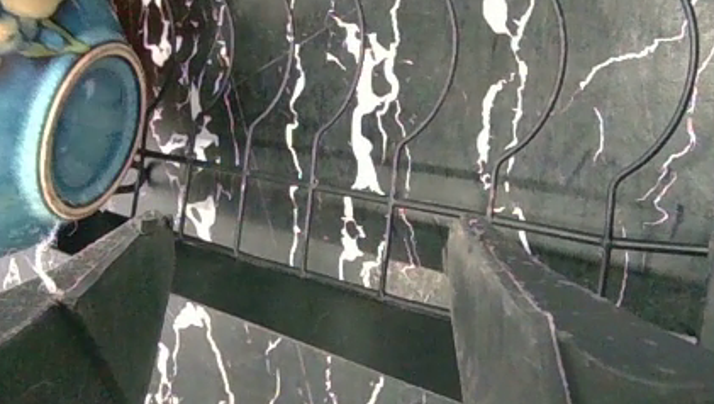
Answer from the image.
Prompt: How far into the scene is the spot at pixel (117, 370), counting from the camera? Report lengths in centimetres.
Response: 11.5

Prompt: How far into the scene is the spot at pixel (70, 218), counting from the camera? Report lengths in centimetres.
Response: 24.0

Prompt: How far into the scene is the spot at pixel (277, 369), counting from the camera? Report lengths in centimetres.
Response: 31.9

